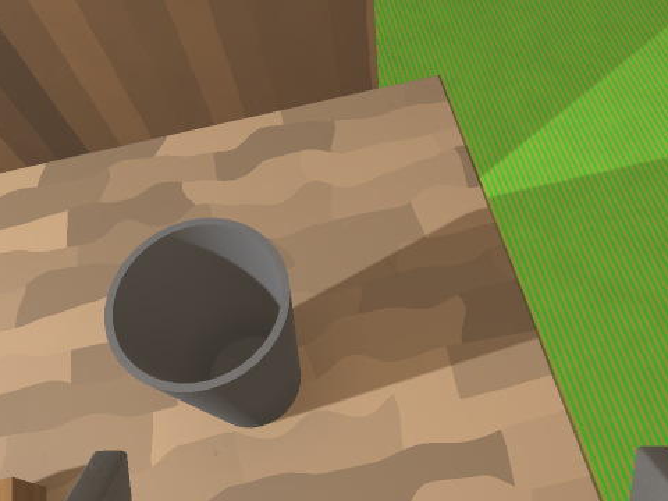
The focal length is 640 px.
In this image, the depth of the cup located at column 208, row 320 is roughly 29.0 cm.
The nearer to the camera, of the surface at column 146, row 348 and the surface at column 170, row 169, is the surface at column 146, row 348.
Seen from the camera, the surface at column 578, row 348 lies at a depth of 100.5 cm.
